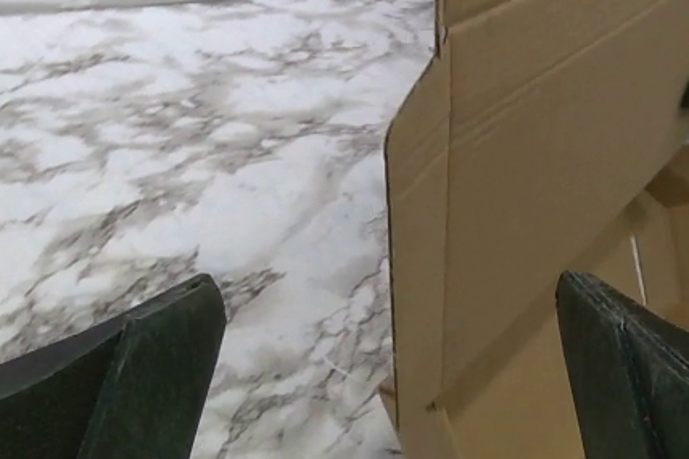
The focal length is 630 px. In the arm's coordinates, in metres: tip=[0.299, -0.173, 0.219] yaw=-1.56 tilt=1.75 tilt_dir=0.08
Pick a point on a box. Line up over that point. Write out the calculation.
Box: at (540, 160)
Where the gripper would land: below the picture
Error right in the picture ≈ 0.044 m
Error up in the picture ≈ 0.059 m
Picture right, in the arm's axes = (cos(yaw), sin(yaw)) = (cos(-1.56), sin(-1.56)) = (0.011, -1.000)
Picture up, in the arm's axes = (-sin(yaw), cos(yaw)) = (1.000, 0.011)
Move = error right × picture right + error up × picture up = 0.044 × (0.011, -1.000) + 0.059 × (1.000, 0.011) = (0.059, -0.043) m
Goal = tip + move = (0.299, -0.173) + (0.059, -0.043) = (0.358, -0.216) m
Length of the move = √(0.059² + (-0.043)²) = 0.073 m
Already lined up (within 0.02 m)? 0.073 ≥ 0.02, so no
